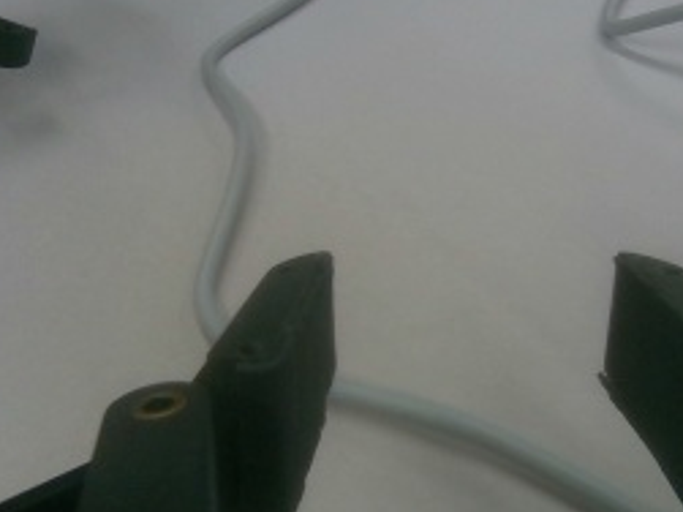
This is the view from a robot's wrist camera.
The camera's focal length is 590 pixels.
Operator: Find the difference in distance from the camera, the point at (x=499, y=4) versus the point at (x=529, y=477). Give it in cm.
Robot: about 15.4 centimeters
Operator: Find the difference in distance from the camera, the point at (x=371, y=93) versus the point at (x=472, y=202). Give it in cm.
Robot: about 5.7 centimeters
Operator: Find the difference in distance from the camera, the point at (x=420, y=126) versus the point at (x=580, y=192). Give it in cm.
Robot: about 4.3 centimeters
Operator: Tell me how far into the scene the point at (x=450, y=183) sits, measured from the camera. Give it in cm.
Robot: about 23.5 centimeters
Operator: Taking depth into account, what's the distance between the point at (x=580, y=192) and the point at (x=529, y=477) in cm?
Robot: about 11.3 centimeters
